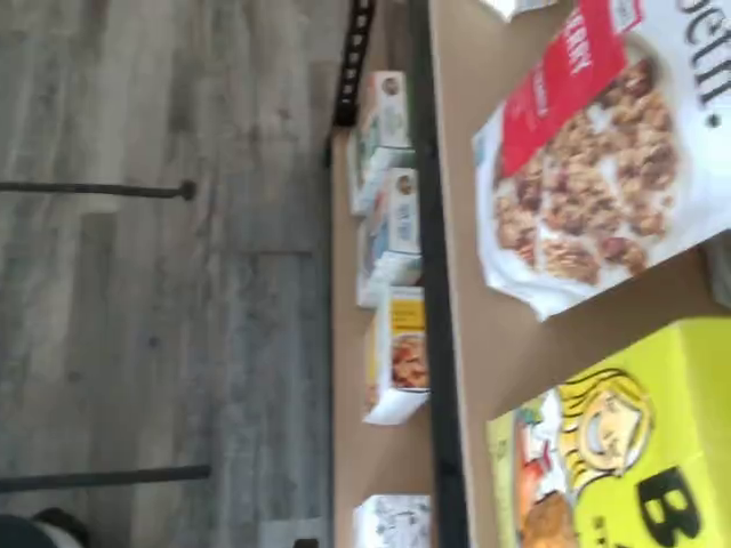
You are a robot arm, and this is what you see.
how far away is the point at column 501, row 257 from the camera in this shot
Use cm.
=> 34.8 cm
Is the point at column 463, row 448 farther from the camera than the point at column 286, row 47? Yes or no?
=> no
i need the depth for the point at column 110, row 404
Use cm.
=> 100.9 cm
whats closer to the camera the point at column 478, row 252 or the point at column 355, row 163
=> the point at column 478, row 252
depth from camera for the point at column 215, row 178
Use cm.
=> 118.4 cm
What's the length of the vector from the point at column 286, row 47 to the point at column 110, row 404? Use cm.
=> 73.4 cm
